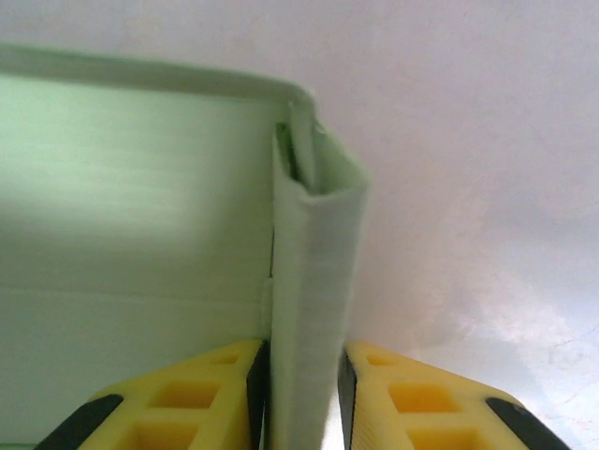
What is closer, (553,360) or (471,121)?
(471,121)

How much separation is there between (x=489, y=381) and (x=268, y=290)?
0.067 metres

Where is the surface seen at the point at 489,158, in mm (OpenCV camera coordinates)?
(38, -13, 73)

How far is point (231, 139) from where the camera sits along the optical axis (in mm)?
71

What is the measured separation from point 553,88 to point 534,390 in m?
0.082

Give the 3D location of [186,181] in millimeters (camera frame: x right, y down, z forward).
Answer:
(-22, -9, 74)

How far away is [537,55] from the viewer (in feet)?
0.213

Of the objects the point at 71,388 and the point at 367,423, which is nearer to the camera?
the point at 367,423

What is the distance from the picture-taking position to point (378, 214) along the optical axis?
7.7 cm

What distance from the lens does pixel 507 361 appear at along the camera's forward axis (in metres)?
0.097

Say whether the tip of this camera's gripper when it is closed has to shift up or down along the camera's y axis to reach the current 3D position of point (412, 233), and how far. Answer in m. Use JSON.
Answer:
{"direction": "up", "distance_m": 0.032}

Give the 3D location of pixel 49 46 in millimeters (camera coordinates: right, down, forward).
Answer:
(-42, -30, 61)

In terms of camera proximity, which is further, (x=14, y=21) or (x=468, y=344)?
(x=468, y=344)

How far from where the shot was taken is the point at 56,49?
0.062 meters

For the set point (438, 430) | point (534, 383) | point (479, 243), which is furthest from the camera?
point (534, 383)

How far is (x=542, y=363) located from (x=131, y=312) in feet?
0.352

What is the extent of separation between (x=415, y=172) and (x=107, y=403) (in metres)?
0.070

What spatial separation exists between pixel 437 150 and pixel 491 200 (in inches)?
0.67

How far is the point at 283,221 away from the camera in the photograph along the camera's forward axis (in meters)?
0.076

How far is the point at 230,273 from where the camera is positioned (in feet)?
0.276

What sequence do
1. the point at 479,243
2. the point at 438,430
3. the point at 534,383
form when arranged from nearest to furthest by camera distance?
1. the point at 438,430
2. the point at 479,243
3. the point at 534,383

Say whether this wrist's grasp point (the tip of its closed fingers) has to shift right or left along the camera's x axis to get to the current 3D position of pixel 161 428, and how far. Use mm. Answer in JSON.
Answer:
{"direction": "left", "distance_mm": 23}

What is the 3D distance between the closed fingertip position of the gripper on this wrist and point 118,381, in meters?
0.049

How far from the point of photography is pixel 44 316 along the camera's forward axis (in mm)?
86

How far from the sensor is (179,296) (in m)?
0.086

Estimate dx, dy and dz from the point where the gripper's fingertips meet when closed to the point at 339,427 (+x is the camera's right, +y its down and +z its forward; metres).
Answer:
(0.011, 0.026, 0.013)
